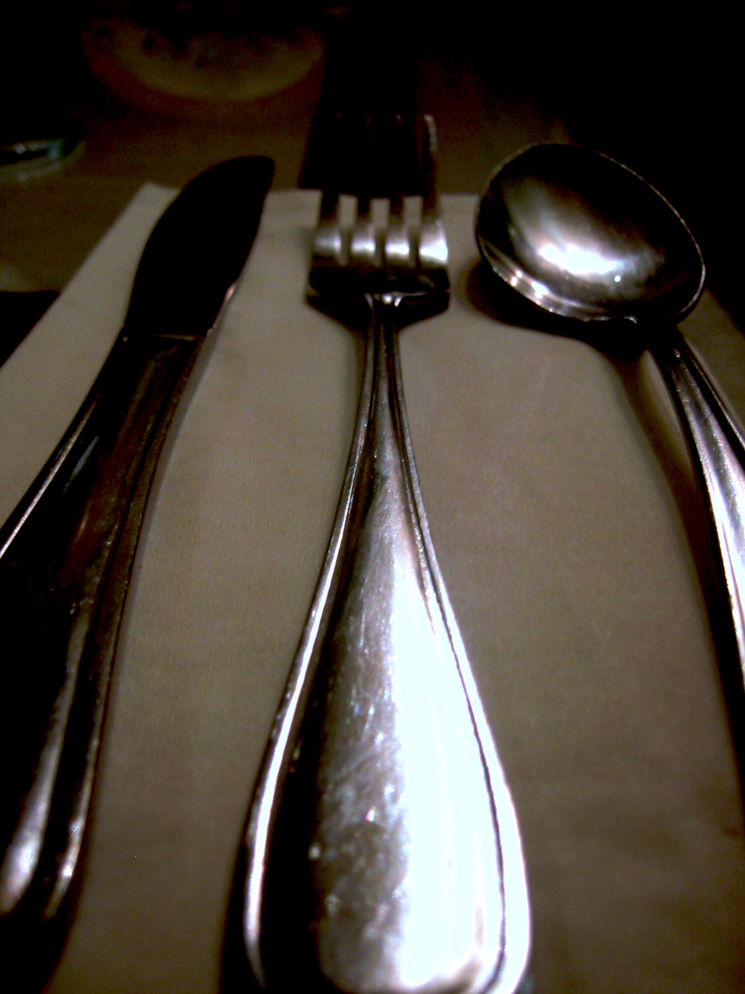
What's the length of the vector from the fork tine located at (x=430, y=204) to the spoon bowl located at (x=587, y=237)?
approximately 3 cm
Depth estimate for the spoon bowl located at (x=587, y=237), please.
approximately 12 cm
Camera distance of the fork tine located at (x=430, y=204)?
approximately 13 cm
